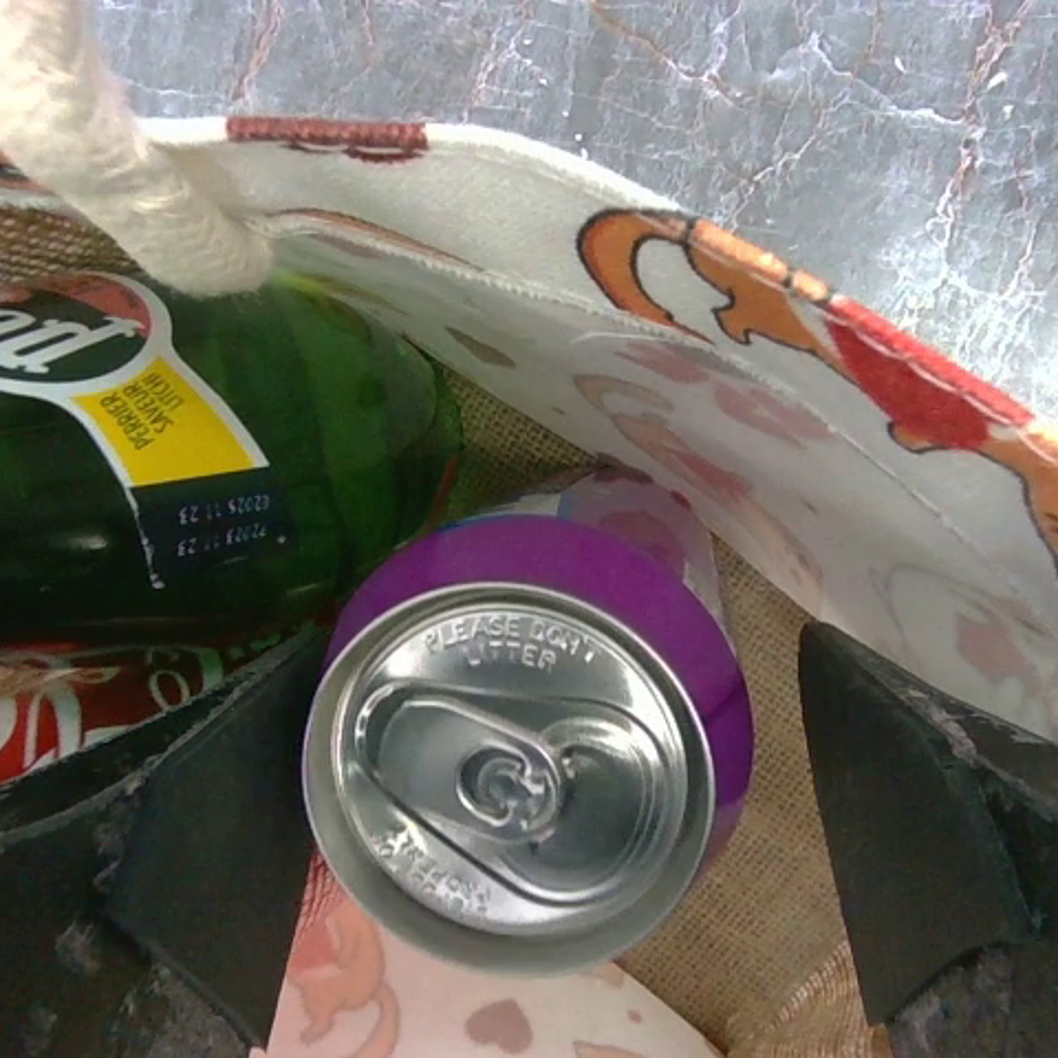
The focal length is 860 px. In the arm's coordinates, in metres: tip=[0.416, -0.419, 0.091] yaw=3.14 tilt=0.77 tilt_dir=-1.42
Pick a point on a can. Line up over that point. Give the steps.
Can: at (532, 737)
Going straight down, the gripper lands at: (567, 638)
Offset right in the picture ~ 0.003 m
Offset up in the picture ~ -0.001 m
Picture right, in the arm's axes = (cos(yaw), sin(yaw)) = (cos(3.14), sin(3.14)) = (-1.000, 0.002)
Picture up, in the arm's axes = (-sin(yaw), cos(yaw)) = (-0.002, -1.000)
Move = offset right * picture right + offset up * picture up = 0.003 * (-1.000, 0.002) + (-0.001) * (-0.002, -1.000) = (-0.003, 0.001) m
New position = tip + move = (0.416, -0.419) + (-0.003, 0.001) = (0.413, -0.418) m
Distance to move = sqrt((-0.003)**2 + 0.001**2) = 0.003 m
Already lined up (within 0.02 m)? 0.003 < 0.02, so yes
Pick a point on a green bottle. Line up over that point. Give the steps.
Green bottle: at (111, 461)
Going straight down, the gripper lands at: (567, 638)
Offset right in the picture ~ -0.046 m
Offset up in the picture ~ 0.033 m
Picture right, in the arm's axes = (cos(yaw), sin(yaw)) = (cos(3.14), sin(3.14)) = (-1.000, 0.002)
Picture up, in the arm's axes = (-sin(yaw), cos(yaw)) = (-0.002, -1.000)
Move = offset right * picture right + offset up * picture up = -0.046 * (-1.000, 0.002) + 0.033 * (-0.002, -1.000) = (0.046, -0.033) m
New position = tip + move = (0.416, -0.419) + (0.046, -0.033) = (0.462, -0.452) m
Distance to move = sqrt(0.046**2 + (-0.033)**2) = 0.057 m
Already lined up (within 0.02 m)? 0.057 >= 0.02, so no
